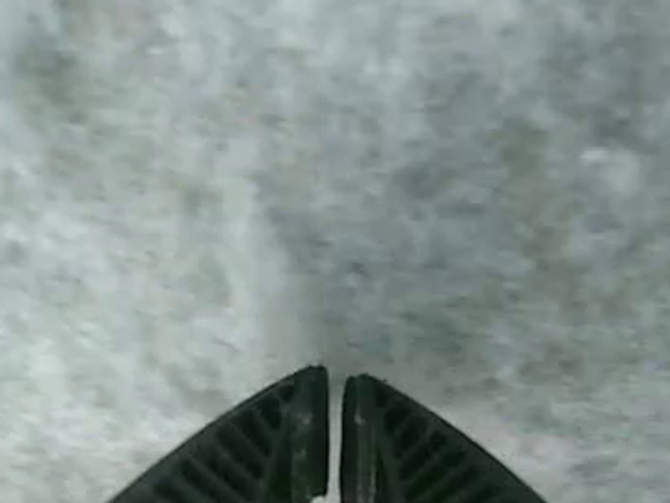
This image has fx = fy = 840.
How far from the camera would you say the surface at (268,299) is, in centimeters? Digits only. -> 12.3
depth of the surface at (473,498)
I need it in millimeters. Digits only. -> 99
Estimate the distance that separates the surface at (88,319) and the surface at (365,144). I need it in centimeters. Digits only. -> 4.9
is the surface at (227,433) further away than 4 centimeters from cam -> Yes
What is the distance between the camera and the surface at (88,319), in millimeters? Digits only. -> 126
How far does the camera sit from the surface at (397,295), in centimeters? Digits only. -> 12.2
